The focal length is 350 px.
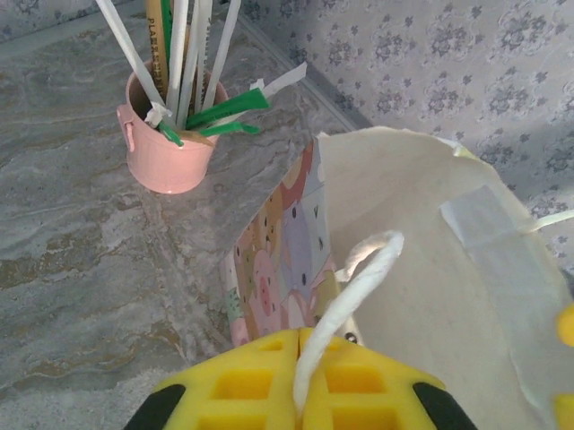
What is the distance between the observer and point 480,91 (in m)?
0.488

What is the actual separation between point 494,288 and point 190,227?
0.305 metres

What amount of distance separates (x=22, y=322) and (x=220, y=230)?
0.666 feet

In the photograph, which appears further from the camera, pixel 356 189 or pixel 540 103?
pixel 540 103

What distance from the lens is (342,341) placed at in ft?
0.262

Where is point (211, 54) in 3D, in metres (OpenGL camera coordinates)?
(-0.118, 0.238, -0.516)

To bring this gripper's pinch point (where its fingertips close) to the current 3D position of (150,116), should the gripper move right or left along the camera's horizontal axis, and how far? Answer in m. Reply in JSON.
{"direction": "left", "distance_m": 0.119}

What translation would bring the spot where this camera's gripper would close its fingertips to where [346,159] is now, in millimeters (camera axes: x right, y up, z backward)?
(32, 70, -122)

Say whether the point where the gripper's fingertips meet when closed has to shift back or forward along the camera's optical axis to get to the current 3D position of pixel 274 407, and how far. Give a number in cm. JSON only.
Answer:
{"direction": "back", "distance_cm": 3.6}

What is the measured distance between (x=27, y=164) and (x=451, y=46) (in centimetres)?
53.5

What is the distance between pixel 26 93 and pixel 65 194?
0.130m

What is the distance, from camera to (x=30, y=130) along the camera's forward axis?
37.3 cm

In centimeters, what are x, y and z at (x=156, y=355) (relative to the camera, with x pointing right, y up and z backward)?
(-13.2, -13.6, -34.1)

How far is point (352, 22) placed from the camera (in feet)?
1.759

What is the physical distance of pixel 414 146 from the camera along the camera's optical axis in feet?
0.713

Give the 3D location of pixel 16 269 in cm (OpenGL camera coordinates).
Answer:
(-25.5, -5.0, -32.2)

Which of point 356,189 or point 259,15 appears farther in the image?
point 259,15

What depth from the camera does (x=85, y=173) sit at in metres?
0.379

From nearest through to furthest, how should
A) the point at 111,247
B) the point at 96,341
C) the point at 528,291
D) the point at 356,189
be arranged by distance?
1. the point at 528,291
2. the point at 356,189
3. the point at 96,341
4. the point at 111,247

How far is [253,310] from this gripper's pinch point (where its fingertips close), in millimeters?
196

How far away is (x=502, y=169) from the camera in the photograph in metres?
0.537

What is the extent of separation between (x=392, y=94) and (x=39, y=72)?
48.6cm

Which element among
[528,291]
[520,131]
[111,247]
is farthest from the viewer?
[520,131]

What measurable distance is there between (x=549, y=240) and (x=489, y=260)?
17.05 inches

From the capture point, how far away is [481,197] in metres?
0.225

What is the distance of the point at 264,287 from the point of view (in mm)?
246
